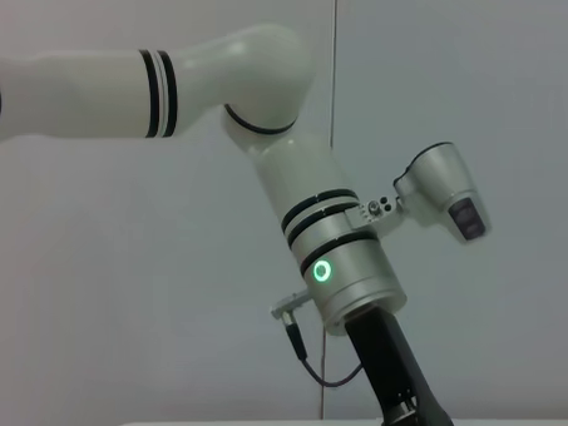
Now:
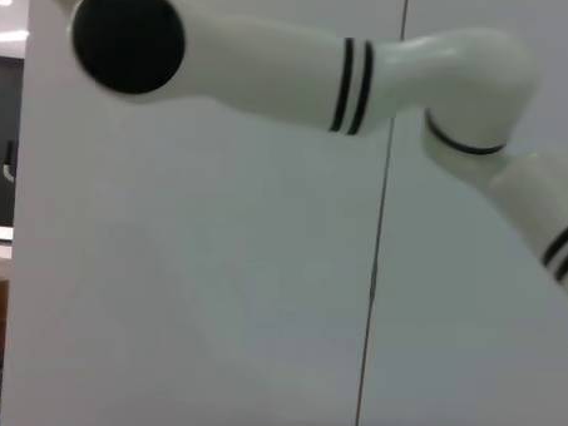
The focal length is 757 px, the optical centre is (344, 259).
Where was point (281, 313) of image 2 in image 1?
[237, 292]
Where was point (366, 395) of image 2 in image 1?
[330, 366]
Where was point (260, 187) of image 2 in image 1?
[204, 166]
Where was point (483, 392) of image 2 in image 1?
[446, 354]
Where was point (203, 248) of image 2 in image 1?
[152, 233]
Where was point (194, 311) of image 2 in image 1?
[149, 296]
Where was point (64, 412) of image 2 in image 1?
[26, 407]
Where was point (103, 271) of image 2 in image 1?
[52, 263]
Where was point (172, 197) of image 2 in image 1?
[115, 183]
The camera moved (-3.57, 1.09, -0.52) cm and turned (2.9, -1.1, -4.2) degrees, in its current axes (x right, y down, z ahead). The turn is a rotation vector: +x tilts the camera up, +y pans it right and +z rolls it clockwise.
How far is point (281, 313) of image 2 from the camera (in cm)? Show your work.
Same point in image 1: (237, 292)
Lens distortion: small
Without the rotation = (237, 292) rotated by (-2.9, 1.1, 4.2) degrees = (248, 323)
Disparity in x = 248 - 281 = -33 px
Pixels from centre = 248 - 344 = -96 px
Depth = (focal length * move right - pixels from centre * move ahead) / disparity = (757 * (-3.57) - (-96) * (-0.52)) / (-33) = (-2702.49 - 49.92) / (-33) = -2752.41 / (-33) = 83.4 cm
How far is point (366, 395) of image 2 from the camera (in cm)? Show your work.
Same point in image 1: (330, 366)
Lens distortion: small
Without the rotation = (330, 366) rotated by (-2.9, 1.1, 4.2) degrees = (335, 405)
Disparity in x = 335 - 366 = -31 px
Pixels from centre = 335 - 344 = -9 px
Depth = (focal length * move right - pixels from centre * move ahead) / disparity = (757 * (-3.57) - (-9) * (-0.52)) / (-31) = (-2702.49 - 4.68) / (-31) = -2707.17 / (-31) = 87.3 cm
